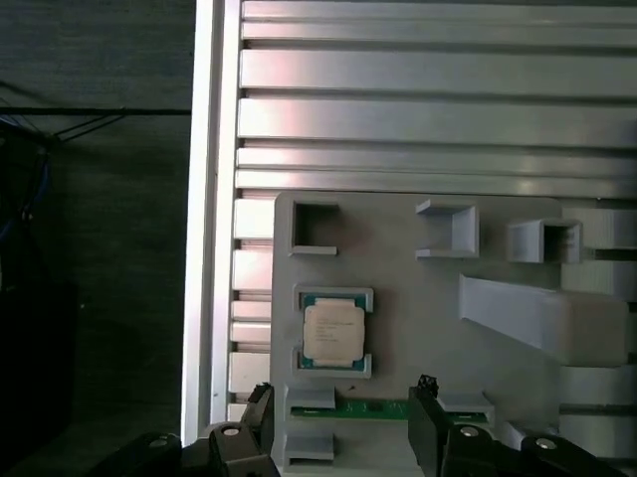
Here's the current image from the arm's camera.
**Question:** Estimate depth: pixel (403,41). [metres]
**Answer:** 0.308 metres.

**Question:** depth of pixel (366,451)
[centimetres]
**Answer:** 29.5 centimetres.

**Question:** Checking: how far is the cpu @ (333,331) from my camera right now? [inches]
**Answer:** 11.1 inches.

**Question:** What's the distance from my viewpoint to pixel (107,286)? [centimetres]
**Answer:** 115.8 centimetres.

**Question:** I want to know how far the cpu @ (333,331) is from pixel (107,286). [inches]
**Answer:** 42.6 inches.

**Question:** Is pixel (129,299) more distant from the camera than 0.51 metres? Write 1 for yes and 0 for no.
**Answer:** 1

